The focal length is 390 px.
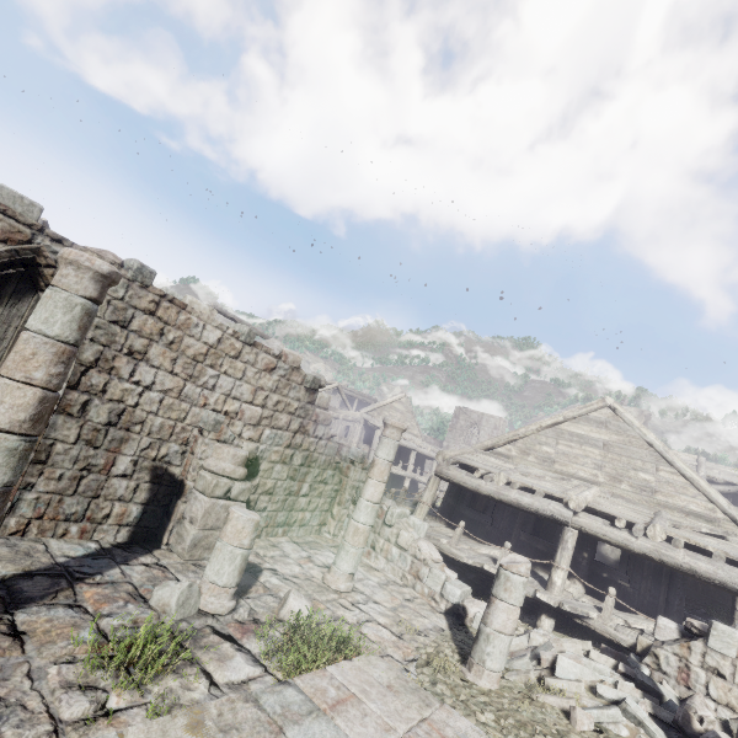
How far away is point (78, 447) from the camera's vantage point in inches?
263

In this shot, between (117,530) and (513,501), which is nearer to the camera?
(117,530)

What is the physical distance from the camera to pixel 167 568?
7.04 m

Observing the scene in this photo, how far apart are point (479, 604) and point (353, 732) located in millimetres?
6625

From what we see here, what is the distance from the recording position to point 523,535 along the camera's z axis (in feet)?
43.8

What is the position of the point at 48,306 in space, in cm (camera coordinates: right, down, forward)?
(-332, -63, 411)

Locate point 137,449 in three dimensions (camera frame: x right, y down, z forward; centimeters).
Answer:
(-435, 153, 744)

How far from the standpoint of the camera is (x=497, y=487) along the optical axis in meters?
12.5

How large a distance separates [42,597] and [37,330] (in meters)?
3.45

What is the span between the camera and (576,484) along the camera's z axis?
13.0m

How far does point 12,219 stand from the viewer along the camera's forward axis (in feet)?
18.6

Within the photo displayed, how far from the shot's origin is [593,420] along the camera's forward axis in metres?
13.7

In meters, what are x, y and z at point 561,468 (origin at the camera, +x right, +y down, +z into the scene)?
(6.81, 3.53, 13.85)

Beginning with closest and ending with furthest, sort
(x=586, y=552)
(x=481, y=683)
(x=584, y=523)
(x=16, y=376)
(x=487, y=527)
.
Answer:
(x=16, y=376) → (x=481, y=683) → (x=584, y=523) → (x=586, y=552) → (x=487, y=527)

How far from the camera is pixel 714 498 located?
36.5 feet

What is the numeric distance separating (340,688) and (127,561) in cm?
424

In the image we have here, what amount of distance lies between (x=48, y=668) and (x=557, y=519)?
1120 centimetres

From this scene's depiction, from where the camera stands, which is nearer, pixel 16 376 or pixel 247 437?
pixel 16 376

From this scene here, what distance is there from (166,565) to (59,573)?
5.95 feet

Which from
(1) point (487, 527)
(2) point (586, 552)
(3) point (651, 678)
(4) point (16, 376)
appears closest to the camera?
(4) point (16, 376)

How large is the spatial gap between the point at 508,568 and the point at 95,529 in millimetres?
7422

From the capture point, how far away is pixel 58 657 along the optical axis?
411 centimetres

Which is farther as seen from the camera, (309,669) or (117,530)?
(117,530)
